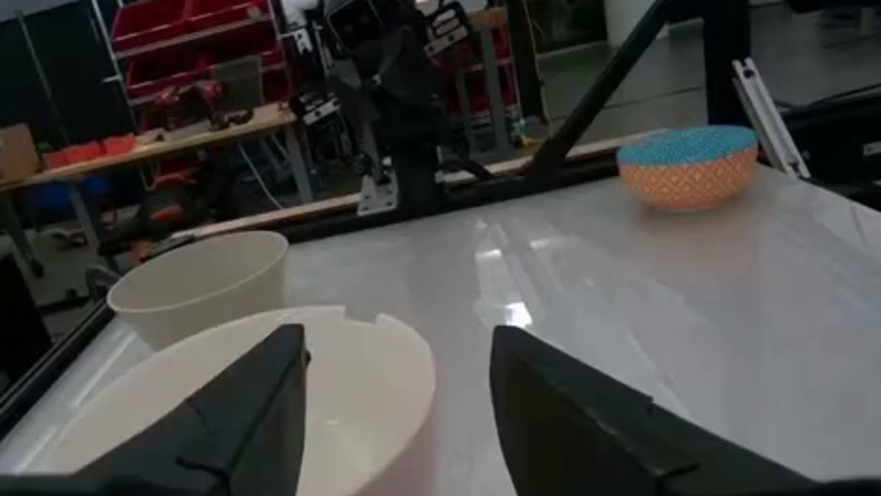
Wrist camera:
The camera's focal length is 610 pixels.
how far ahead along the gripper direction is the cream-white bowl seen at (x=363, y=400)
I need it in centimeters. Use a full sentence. To be level with the cream-white bowl seen at (x=363, y=400), the gripper must still advance 19.9 cm.
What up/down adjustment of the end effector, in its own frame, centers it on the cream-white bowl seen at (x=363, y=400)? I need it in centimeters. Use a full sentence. The up/down move of the end effector in its own frame that lines it up with the cream-white bowl seen at (x=363, y=400) is 14.2 cm down.
